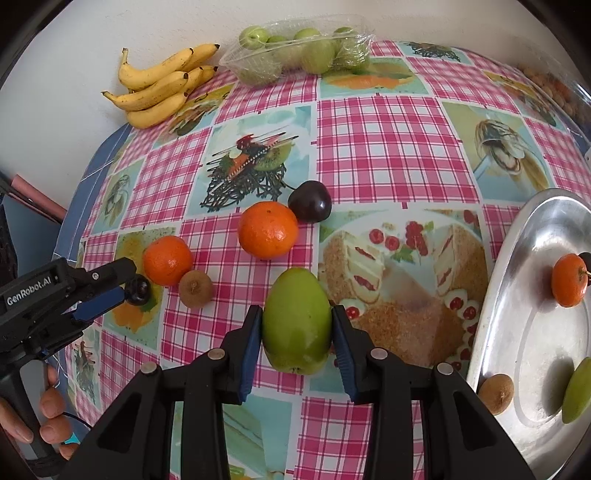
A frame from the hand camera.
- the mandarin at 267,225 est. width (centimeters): 3
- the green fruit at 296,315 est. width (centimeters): 3
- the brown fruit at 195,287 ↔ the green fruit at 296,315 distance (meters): 0.07
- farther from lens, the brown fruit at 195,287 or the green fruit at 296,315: brown fruit
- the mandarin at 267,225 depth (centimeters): 12
